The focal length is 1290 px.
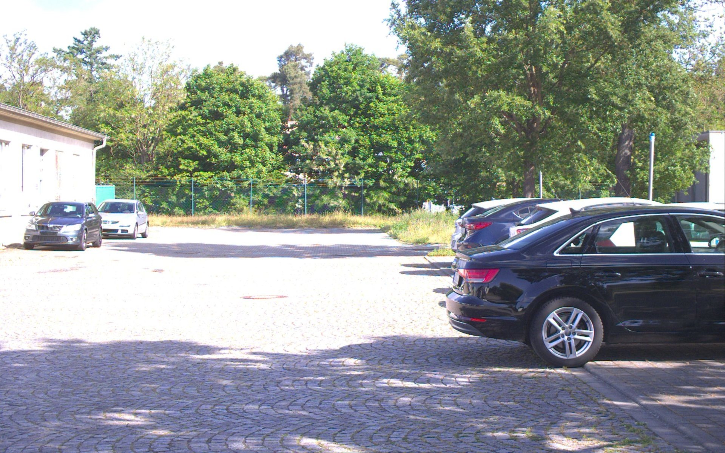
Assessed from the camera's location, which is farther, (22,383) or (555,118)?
(555,118)

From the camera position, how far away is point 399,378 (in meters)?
11.8

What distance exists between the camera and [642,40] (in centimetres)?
3037

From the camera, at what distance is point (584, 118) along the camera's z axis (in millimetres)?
33924

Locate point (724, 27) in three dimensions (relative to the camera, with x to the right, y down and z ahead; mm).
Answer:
(13704, -7279, 48682)

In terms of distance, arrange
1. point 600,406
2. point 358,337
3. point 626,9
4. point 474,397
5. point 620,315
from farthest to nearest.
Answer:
1. point 626,9
2. point 358,337
3. point 620,315
4. point 474,397
5. point 600,406

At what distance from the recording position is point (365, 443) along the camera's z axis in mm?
8603

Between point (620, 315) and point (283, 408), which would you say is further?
point (620, 315)

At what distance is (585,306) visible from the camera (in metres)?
11.7

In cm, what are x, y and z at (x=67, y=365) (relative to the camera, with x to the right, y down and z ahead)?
(-310, 150, 1366)

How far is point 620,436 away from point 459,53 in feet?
87.7

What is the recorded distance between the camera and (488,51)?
30.2 m

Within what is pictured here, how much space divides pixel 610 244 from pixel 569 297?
671mm

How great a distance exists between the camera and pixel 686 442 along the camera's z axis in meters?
8.50

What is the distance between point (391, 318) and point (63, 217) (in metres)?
24.3

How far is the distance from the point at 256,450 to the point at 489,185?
5903 cm

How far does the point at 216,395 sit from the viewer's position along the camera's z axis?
11096mm

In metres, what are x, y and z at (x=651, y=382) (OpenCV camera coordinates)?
(2.51, 1.38, 11.15)

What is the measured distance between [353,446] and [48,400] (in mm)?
3432

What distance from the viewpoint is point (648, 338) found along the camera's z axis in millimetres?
11707

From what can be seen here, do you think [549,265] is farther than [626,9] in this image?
No

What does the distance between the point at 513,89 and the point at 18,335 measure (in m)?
18.0

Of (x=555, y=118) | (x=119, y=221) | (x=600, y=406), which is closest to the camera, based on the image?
(x=600, y=406)
